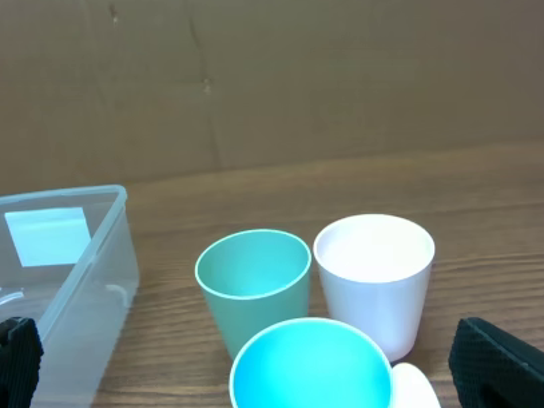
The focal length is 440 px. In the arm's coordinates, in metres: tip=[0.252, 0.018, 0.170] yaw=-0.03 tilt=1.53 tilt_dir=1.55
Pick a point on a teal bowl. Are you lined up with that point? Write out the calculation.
Teal bowl: at (310, 379)
Where the gripper would land if it went straight down: below the picture
Offset right in the picture ~ 0.019 m
Offset up in the picture ~ 0.099 m
Picture right, in the arm's axes = (cos(yaw), sin(yaw)) = (cos(-0.03), sin(-0.03)) = (1.000, -0.030)
Picture up, in the arm's axes = (-sin(yaw), cos(yaw)) = (0.030, 1.000)
Move = offset right * picture right + offset up * picture up = 0.019 * (1.000, -0.030) + 0.099 * (0.030, 1.000) = (0.022, 0.098) m
Goal = tip + move = (0.252, 0.018) + (0.022, 0.098) = (0.274, 0.116) m
Distance to move = sqrt(0.022**2 + 0.098**2) = 0.100 m
Lined up (within 0.02 m)? 0.100 >= 0.02, so no
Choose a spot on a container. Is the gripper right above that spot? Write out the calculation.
Container: at (24, 254)
Where the gripper would land if it went straight down: below the picture
Offset right in the picture ~ -0.241 m
Offset up in the picture ~ 0.282 m
Picture right, in the arm's axes = (cos(yaw), sin(yaw)) = (cos(-0.03), sin(-0.03)) = (1.000, -0.030)
Picture up, in the arm's axes = (-sin(yaw), cos(yaw)) = (0.030, 1.000)
Move = offset right * picture right + offset up * picture up = -0.241 * (1.000, -0.030) + 0.282 * (0.030, 1.000) = (-0.233, 0.289) m
Goal = tip + move = (0.252, 0.018) + (-0.233, 0.289) = (0.019, 0.307) m
Distance to move = sqrt((-0.233)**2 + 0.289**2) = 0.371 m
Lined up (within 0.02 m)? 0.371 >= 0.02, so no
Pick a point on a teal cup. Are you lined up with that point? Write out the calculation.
Teal cup: at (253, 265)
Where the gripper would land if it went straight down: below the picture
Offset right in the picture ~ -0.011 m
Offset up in the picture ~ 0.200 m
Picture right, in the arm's axes = (cos(yaw), sin(yaw)) = (cos(-0.03), sin(-0.03)) = (1.000, -0.030)
Picture up, in the arm's axes = (-sin(yaw), cos(yaw)) = (0.030, 1.000)
Move = offset right * picture right + offset up * picture up = -0.011 * (1.000, -0.030) + 0.200 * (0.030, 1.000) = (-0.005, 0.200) m
Goal = tip + move = (0.252, 0.018) + (-0.005, 0.200) = (0.247, 0.218) m
Distance to move = sqrt((-0.005)**2 + 0.200**2) = 0.200 m
Lined up (within 0.02 m)? 0.200 >= 0.02, so no
